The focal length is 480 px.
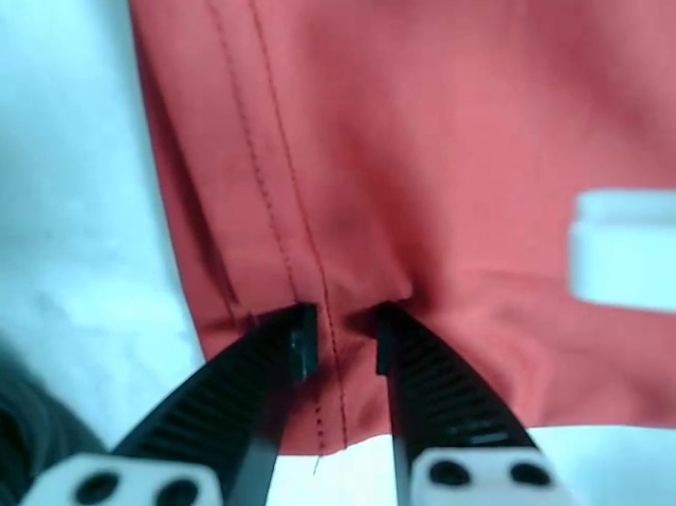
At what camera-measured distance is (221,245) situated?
111 mm

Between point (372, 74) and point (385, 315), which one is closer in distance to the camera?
point (372, 74)

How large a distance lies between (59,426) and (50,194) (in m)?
0.073

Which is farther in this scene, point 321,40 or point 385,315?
point 385,315

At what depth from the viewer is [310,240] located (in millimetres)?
116

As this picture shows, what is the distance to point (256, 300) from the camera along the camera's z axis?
0.394 ft

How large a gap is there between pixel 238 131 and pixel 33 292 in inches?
2.63

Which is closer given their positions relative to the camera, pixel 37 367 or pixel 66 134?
pixel 66 134

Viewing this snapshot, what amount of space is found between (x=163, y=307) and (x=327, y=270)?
0.043 meters

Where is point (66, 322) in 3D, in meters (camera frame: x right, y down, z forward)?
(-0.070, 0.018, 0.123)

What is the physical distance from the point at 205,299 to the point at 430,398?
0.059 meters

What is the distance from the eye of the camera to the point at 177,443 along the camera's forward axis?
82 mm

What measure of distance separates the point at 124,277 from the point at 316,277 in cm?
4.7

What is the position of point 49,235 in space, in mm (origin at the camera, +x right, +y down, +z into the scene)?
(-67, -4, 111)

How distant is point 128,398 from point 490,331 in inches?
4.09

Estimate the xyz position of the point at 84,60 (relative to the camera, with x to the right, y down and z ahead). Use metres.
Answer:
(-0.048, -0.037, 0.091)

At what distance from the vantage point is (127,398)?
137 mm

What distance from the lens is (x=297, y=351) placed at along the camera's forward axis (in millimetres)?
117

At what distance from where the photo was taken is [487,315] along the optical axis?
0.421 ft

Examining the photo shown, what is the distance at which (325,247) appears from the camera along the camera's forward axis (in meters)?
0.118

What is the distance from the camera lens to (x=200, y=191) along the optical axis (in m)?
0.104
